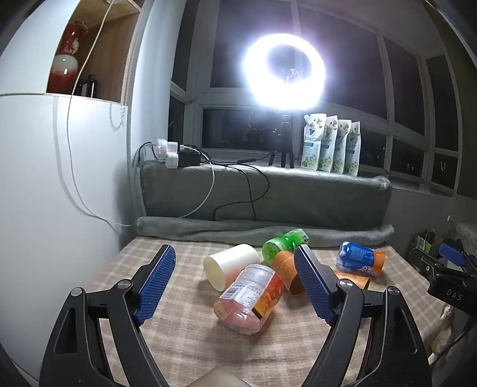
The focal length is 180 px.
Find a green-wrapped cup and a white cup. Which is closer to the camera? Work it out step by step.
Green-wrapped cup: at (283, 246), depth ≈ 38.8 cm
White cup: at (231, 265), depth ≈ 31.4 cm
Compare the depths: 31.4 < 38.8
Closer to the camera: white cup
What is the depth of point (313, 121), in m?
0.626
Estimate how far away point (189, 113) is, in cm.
112.0
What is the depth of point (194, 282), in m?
0.340
